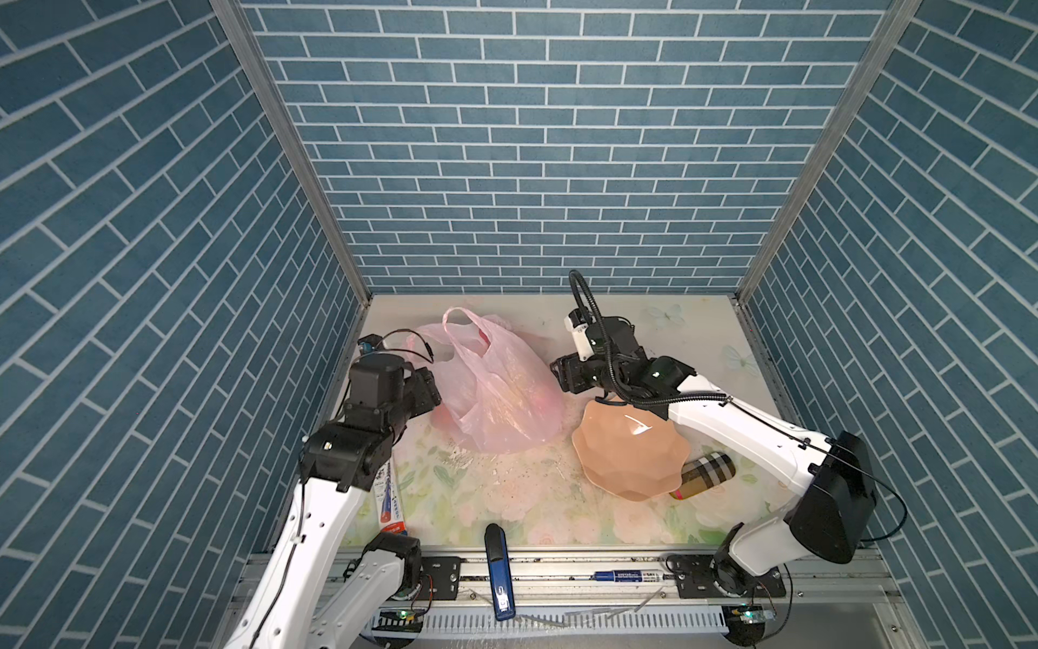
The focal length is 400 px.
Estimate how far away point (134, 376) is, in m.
0.552
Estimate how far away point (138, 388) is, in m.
0.555
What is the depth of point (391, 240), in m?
1.118
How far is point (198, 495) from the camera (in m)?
0.652
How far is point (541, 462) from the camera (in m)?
0.900
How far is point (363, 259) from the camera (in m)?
1.173
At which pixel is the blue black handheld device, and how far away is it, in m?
(496, 544), 0.774 m
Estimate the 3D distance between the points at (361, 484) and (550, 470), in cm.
50.5
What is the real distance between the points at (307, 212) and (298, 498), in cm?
78.3
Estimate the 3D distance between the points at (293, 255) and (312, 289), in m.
0.105
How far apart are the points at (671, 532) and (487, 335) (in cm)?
55.6
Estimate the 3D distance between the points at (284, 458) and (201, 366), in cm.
31.9
